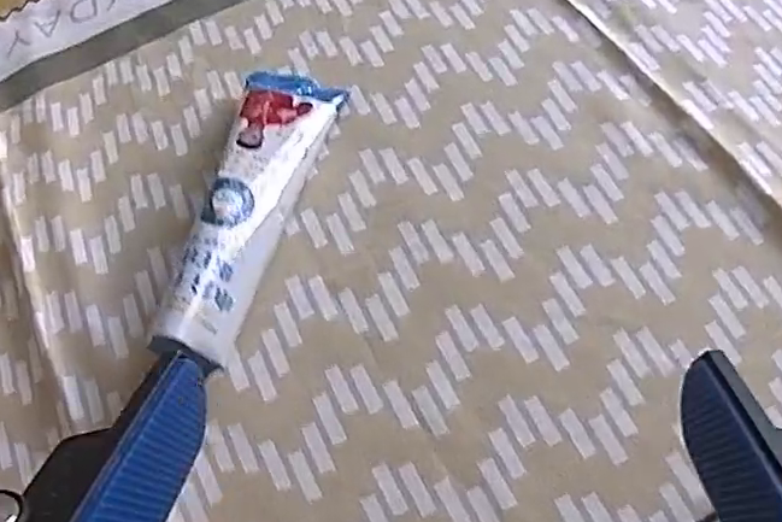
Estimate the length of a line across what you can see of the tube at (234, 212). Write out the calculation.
Real size ~ 2.6 cm
Opposite edges: (204, 201), (283, 231)
Apparent size = sqrt((283 - 204)**2 + (231 - 201)**2) = 85 px
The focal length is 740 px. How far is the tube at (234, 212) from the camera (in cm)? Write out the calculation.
Distance = focal length * real size / apparent size = 740 * 2.6 / 85 = 22.6 cm
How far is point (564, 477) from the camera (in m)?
0.194
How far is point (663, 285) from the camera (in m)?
0.227
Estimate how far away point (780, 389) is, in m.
0.204
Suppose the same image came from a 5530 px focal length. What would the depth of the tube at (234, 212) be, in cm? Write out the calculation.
Distance = focal length * real size / apparent size = 5530 * 2.6 / 85 = 169.2 cm
